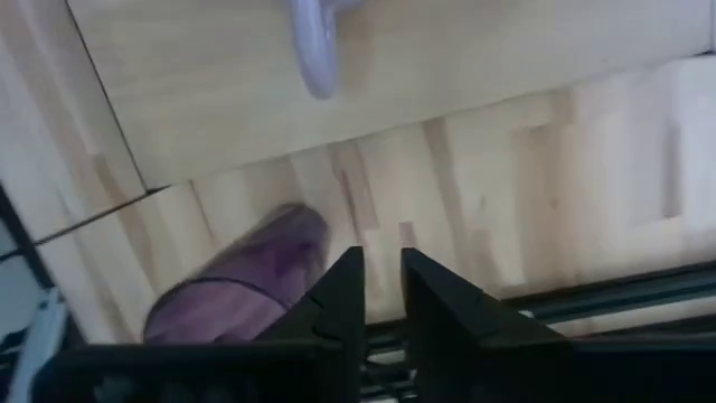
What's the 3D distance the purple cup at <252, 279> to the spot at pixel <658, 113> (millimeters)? Roughly 317 mm.
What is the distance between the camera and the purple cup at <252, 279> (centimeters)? Roughly 17.6 cm.
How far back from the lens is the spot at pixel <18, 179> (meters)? Roughly 0.332 m.
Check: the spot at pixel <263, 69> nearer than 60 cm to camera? Yes.
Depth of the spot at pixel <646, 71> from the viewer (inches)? Roughly 10.6 in.
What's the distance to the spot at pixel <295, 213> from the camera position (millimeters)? Roughly 304 mm.
